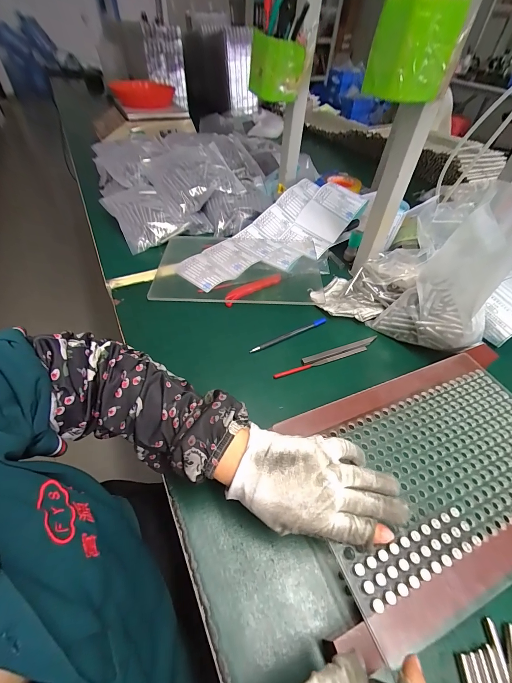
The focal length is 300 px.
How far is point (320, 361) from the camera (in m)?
0.436
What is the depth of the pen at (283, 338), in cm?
46.9
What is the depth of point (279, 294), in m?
0.564
